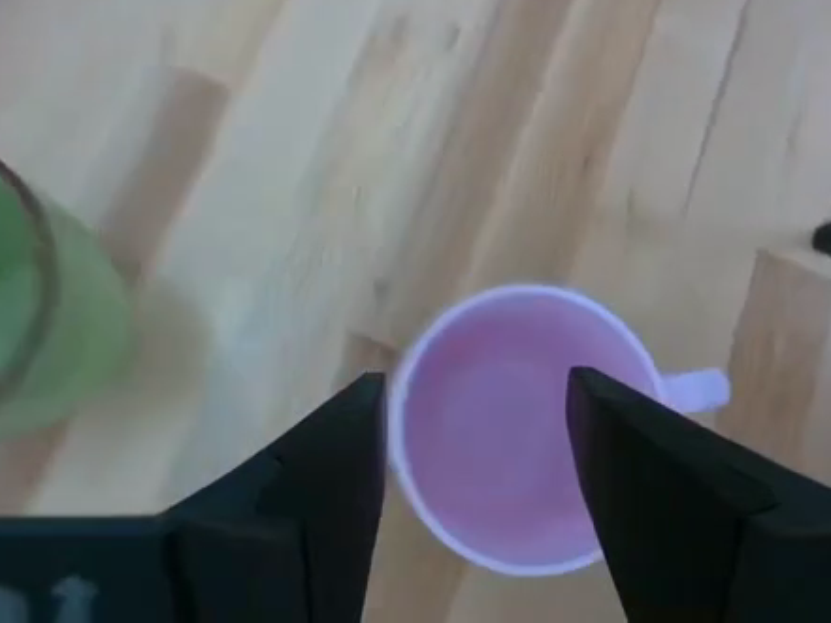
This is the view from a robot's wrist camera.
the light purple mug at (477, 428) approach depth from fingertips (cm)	13
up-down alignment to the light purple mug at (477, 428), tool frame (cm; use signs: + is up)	-9
